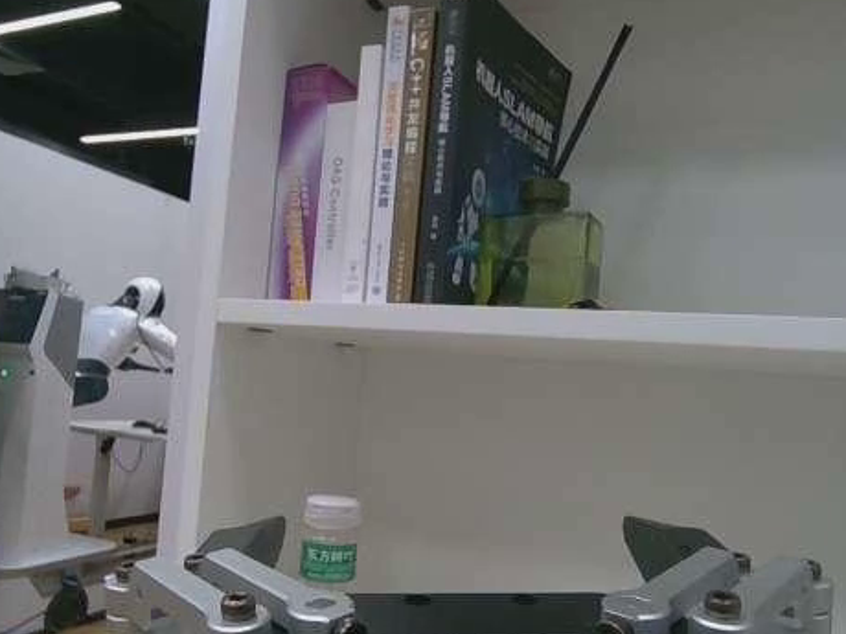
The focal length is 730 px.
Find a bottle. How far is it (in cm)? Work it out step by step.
Position in the image: (331, 519)
Edge pixels: (302, 539), (357, 544)
Apparent span = sqrt((357 - 302)**2 + (544 - 539)**2) = 55 px
Real span ~ 4.0 cm
Distance = focal length * real span / apparent span = 730 * 4.0 / 55 = 53.1 cm
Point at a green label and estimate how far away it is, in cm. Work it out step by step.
Position in the image: (324, 561)
Edge pixels: (303, 560), (356, 564)
Apparent span = sqrt((356 - 303)**2 + (564 - 560)**2) = 53 px
Real span ~ 3.8 cm
Distance = focal length * real span / apparent span = 730 * 3.8 / 53 = 52.3 cm
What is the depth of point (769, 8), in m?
0.622
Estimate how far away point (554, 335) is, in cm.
43.8
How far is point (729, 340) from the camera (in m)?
0.399
